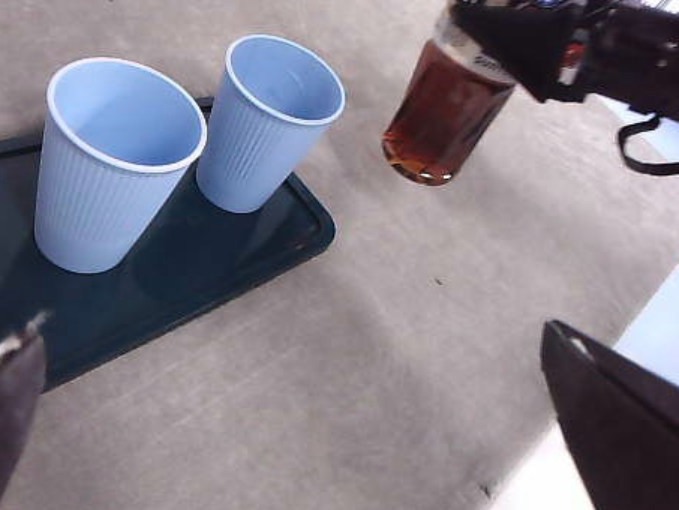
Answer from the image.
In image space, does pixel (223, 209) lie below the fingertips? no
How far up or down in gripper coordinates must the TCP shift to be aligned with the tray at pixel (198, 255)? down: 0.136 m
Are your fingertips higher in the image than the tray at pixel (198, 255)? no
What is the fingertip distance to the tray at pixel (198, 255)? around 0.341 m
